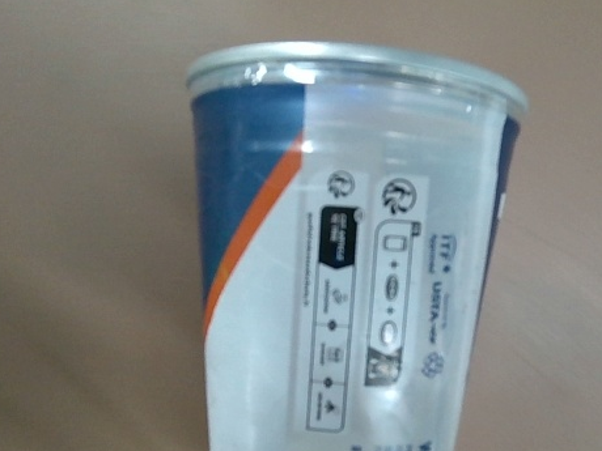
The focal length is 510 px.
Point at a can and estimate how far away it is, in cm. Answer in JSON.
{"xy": [352, 161], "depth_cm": 9.0}
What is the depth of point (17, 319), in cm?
29.2
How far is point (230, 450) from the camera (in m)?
0.10
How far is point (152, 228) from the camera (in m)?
0.28
